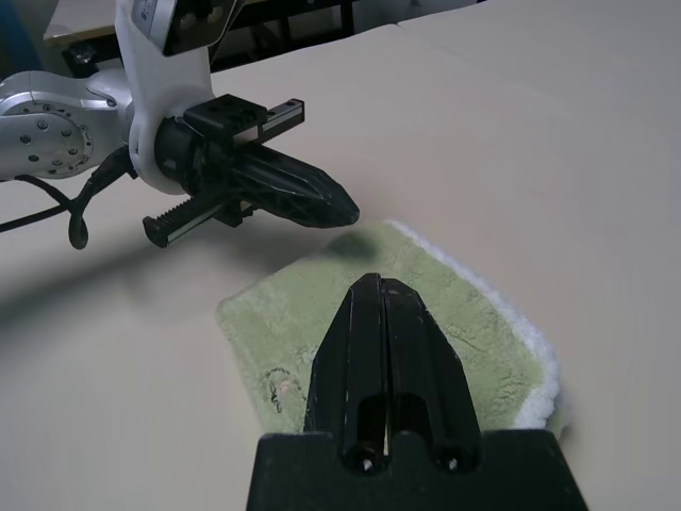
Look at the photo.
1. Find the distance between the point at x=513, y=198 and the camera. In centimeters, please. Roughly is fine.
Depth: 35 centimeters.
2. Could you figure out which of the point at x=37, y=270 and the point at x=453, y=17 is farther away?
The point at x=453, y=17 is deeper.
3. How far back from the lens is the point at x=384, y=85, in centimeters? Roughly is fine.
It's roughly 54 centimeters from the lens.
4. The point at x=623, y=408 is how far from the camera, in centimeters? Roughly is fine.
I'd say 22 centimeters.
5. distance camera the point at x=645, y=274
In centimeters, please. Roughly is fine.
The point at x=645, y=274 sits about 28 centimeters away.
